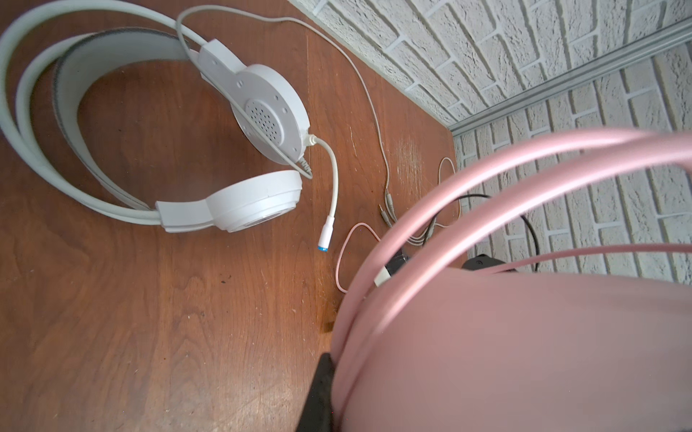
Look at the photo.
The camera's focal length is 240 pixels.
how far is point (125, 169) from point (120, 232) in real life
2.1 in
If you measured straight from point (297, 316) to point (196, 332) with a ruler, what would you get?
4.6 in
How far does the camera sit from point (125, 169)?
8.7 in
